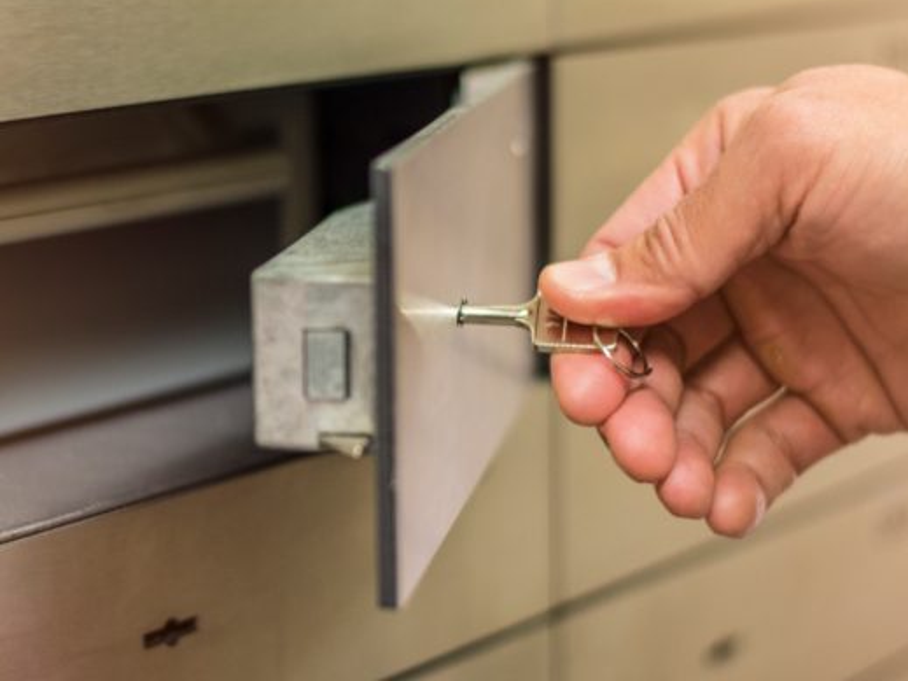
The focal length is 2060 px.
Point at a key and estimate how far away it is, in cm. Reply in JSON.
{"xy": [558, 333], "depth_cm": 53.0}
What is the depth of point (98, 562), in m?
0.526
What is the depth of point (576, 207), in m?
0.654
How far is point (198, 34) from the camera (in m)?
0.521
